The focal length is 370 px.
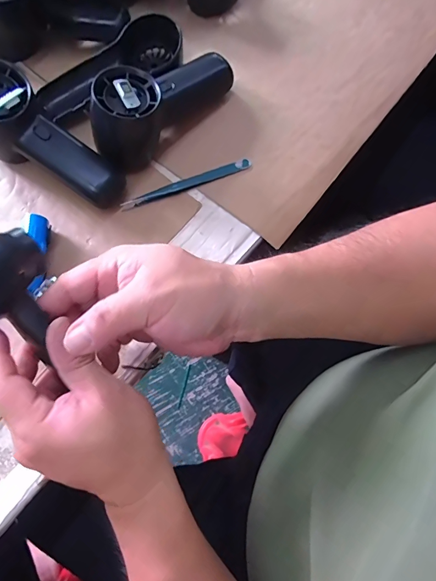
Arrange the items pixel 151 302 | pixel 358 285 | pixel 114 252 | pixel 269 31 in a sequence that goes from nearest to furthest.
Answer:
pixel 151 302
pixel 114 252
pixel 358 285
pixel 269 31

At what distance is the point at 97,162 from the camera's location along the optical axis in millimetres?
331

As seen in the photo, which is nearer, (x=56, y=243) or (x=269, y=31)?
(x=56, y=243)

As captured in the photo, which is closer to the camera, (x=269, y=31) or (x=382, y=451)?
(x=382, y=451)

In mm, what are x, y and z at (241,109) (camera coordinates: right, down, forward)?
(19, -179, 397)

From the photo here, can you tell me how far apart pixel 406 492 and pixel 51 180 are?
1.241 ft

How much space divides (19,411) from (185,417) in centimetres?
82.8

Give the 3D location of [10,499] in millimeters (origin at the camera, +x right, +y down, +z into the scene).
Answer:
(-166, 167, 258)

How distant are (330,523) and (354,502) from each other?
0.86 inches

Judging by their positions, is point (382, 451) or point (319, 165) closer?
point (382, 451)

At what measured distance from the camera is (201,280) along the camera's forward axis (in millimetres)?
228

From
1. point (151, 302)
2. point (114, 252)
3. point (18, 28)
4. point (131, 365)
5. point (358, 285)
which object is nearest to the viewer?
point (151, 302)

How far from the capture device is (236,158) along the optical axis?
37.9 cm

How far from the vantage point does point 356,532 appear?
0.23 meters

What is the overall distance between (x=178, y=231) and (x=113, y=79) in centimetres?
13.6

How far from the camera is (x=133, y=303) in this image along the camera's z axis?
0.21m

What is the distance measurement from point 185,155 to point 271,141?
86mm

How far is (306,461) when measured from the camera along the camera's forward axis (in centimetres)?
30.0

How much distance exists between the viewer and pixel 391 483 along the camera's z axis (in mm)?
245

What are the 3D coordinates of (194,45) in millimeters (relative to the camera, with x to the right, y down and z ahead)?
(-30, -253, 414)

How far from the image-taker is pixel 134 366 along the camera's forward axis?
30.6 cm

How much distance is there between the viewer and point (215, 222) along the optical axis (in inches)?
14.06

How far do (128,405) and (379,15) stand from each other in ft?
1.60
